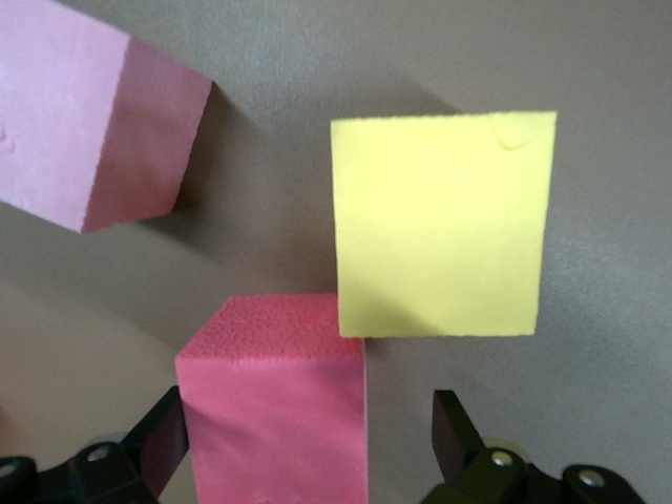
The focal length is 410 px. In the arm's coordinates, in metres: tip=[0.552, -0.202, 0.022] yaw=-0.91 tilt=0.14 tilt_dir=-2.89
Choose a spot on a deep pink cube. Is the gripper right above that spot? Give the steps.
Deep pink cube: at (278, 411)
Spot straight below the gripper: (313, 410)
Offset right in the image ≈ -0.008 m
Offset up in the image ≈ 0.018 m
Image right, in the arm's axes = (cos(yaw), sin(yaw)) = (cos(-0.91), sin(-0.91)) = (0.614, -0.790)
Image up, in the arm's axes = (-sin(yaw), cos(yaw)) = (0.790, 0.614)
Move = offset right × image right + offset up × image up = -0.008 × (0.614, -0.790) + 0.018 × (0.790, 0.614) = (0.009, 0.017) m
Goal = tip + move = (0.552, -0.202) + (0.009, 0.017) = (0.561, -0.185) m
Length of the move = √(0.009² + 0.017²) = 0.019 m
Lined up (within 0.02 m)? 0.019 < 0.02, so yes
